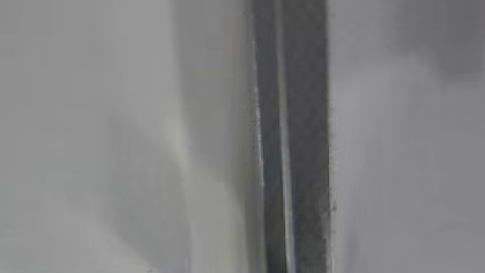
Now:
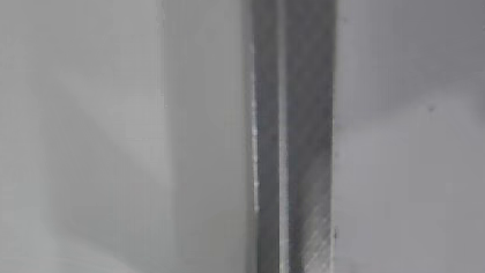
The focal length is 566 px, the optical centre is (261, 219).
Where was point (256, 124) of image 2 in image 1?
[263, 120]
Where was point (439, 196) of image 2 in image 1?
[430, 182]
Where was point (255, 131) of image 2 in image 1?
[262, 126]
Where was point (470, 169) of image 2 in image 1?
[458, 157]
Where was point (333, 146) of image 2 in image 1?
[332, 138]
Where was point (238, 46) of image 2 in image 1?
[245, 51]
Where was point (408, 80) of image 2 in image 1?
[398, 77]
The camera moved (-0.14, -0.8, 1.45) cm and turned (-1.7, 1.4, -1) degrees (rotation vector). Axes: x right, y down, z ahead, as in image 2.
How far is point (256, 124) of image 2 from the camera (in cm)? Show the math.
In image 1: (263, 120)
Lens distortion: small
Corrected for the turn = (263, 120) rotated by (1.7, -1.4, 1) degrees = (251, 103)
Shift in y = 103 - 124 = -21 px
Pixels from centre = 103 - 219 = -116 px
Depth = (focal length * move down - pixels from centre * move ahead) / shift = (566 * (-0.8) - (-116) * 1.45) / (-21) = (-452.8 - (-168.2)) / (-21) = -284.6 / (-21) = 13.6 cm
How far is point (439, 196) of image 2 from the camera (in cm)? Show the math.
In image 1: (430, 182)
Lens distortion: small
Corrected for the turn = (430, 182) rotated by (1.7, -1.4, 1) degrees = (416, 168)
Shift in y = 168 - 196 = -28 px
Pixels from centre = 168 - 219 = -51 px
Depth = (focal length * move down - pixels from centre * move ahead) / shift = (566 * (-0.8) - (-51) * 1.45) / (-28) = (-452.8 - (-73.95)) / (-28) = -378.85 / (-28) = 13.5 cm
